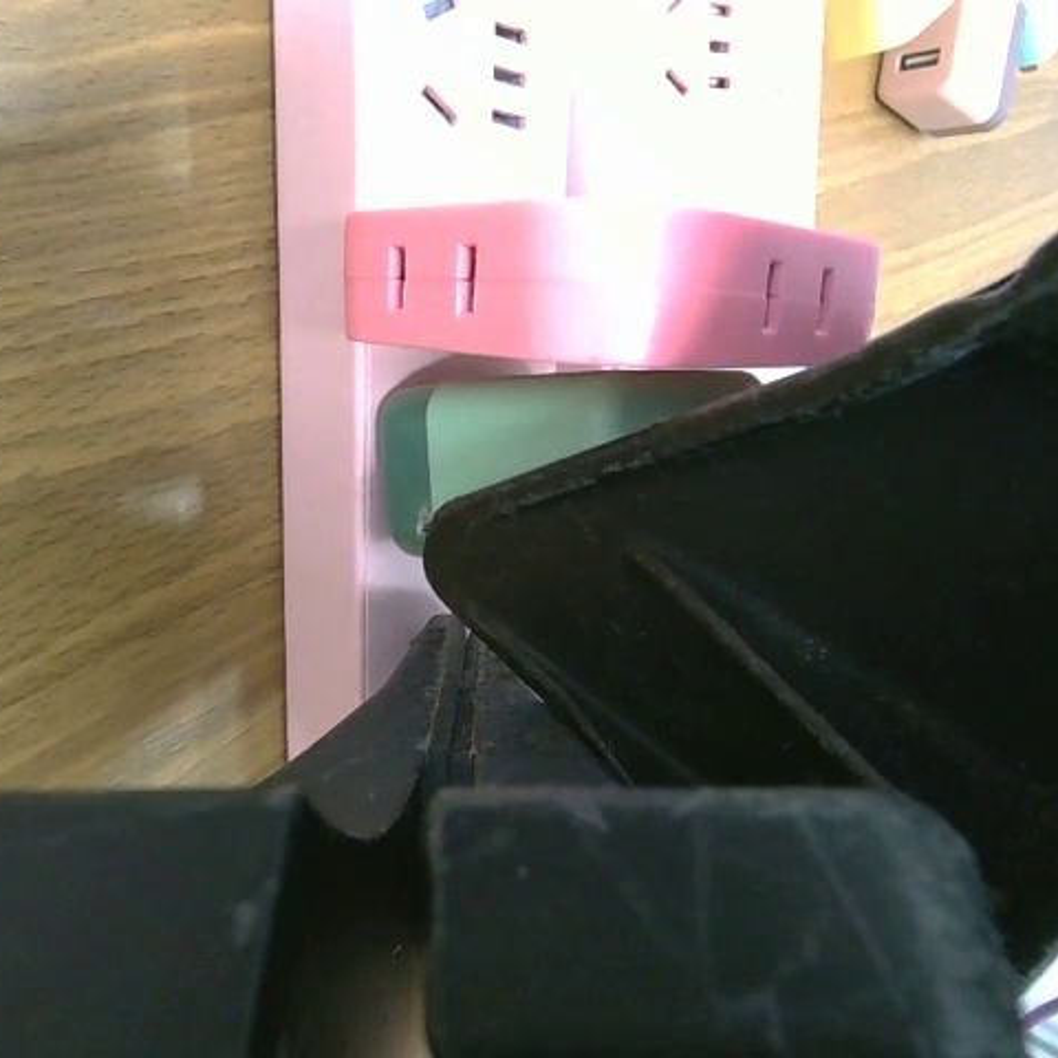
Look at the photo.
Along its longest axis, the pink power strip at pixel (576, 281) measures 7 centimeters.
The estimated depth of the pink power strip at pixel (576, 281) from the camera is 9 centimeters.
